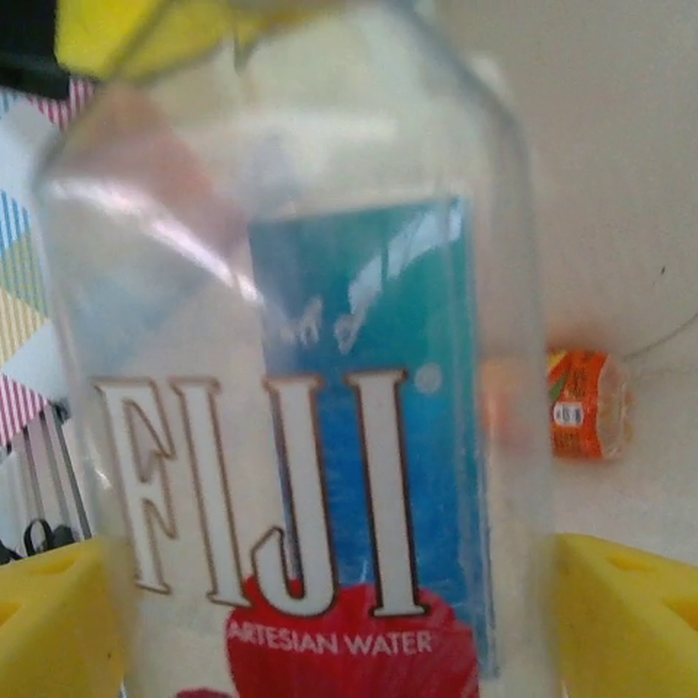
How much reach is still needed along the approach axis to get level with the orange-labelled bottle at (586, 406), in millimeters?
179 millimeters.
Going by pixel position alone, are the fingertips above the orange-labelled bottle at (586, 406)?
No.
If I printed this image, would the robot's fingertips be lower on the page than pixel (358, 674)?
No.
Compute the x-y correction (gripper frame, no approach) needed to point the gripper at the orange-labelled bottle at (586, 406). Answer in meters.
Right 0.126 meters, then down 0.080 meters.
